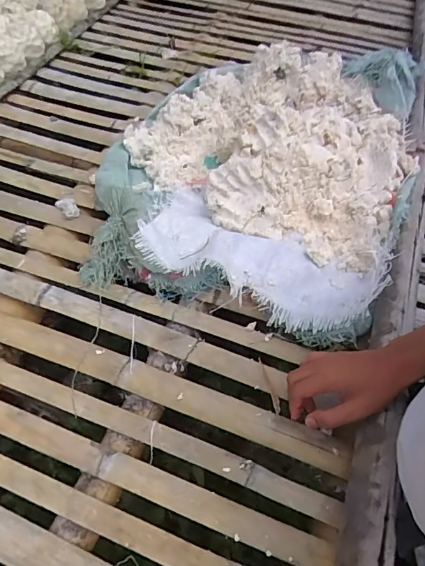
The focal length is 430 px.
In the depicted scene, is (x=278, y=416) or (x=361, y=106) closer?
(x=278, y=416)

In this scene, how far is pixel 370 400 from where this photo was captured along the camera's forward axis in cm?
49.4

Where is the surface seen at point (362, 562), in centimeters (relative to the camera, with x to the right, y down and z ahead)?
(14.8, 27.6, 41.5)

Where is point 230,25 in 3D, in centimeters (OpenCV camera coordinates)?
(5.7, -79.2, 134.9)

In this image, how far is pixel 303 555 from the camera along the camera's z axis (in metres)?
0.490

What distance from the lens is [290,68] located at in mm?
913

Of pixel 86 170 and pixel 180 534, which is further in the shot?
pixel 86 170

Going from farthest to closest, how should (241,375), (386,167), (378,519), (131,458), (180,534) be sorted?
(386,167)
(241,375)
(131,458)
(180,534)
(378,519)

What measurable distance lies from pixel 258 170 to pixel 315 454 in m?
0.486

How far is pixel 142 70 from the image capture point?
116.1cm

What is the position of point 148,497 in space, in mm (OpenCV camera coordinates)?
(-78, 264, 526)

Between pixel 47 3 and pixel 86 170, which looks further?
pixel 47 3

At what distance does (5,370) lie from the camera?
62.8 centimetres

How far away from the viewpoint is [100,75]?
1163 millimetres

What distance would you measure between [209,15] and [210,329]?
1.173m

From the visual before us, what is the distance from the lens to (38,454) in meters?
0.556

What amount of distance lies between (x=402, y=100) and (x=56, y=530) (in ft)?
3.280

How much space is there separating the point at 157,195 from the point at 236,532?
578 mm

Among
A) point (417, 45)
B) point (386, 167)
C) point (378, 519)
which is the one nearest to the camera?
point (378, 519)

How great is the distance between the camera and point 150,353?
0.654 meters

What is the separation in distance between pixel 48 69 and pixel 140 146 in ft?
1.605

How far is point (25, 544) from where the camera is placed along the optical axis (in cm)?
49.1

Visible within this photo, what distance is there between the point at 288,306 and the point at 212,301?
127 mm
